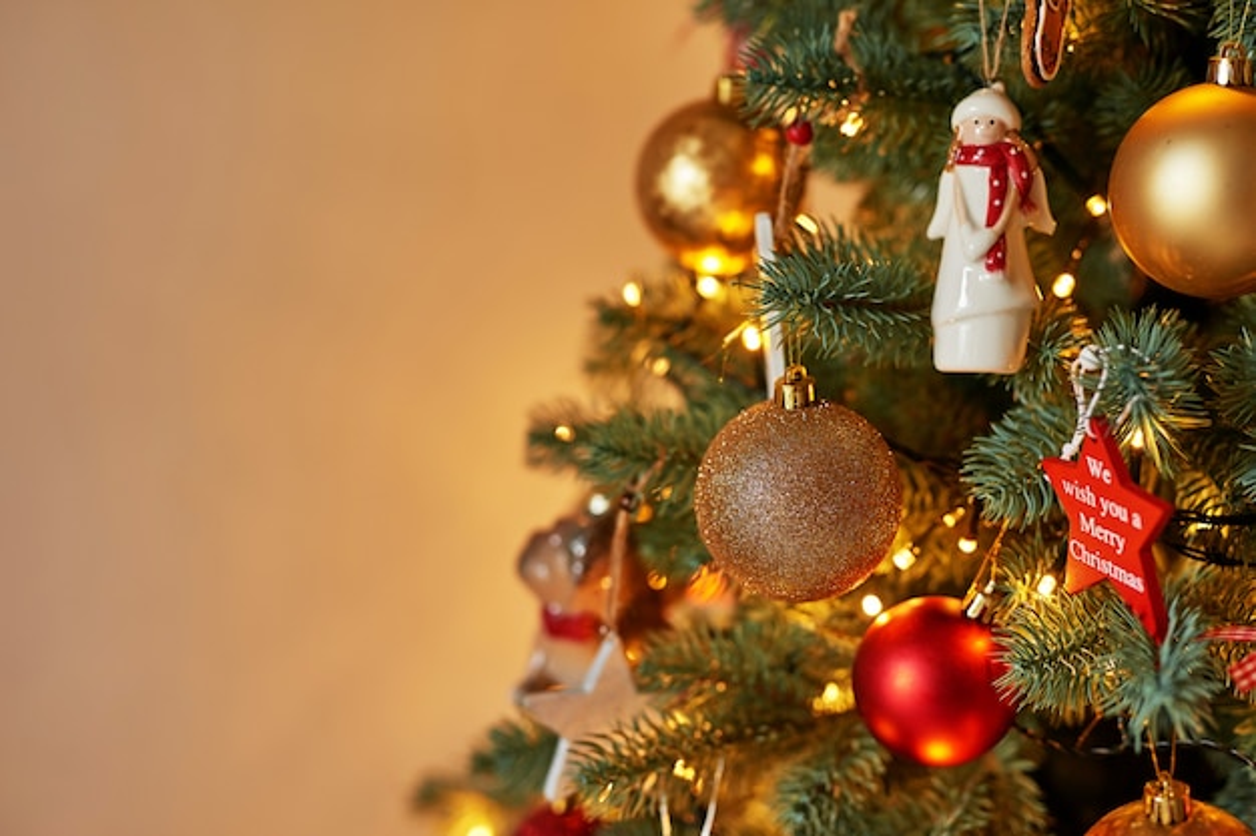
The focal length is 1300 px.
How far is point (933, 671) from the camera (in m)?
0.570
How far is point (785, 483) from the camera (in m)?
0.552
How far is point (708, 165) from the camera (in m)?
0.787
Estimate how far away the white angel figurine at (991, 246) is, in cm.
52.9
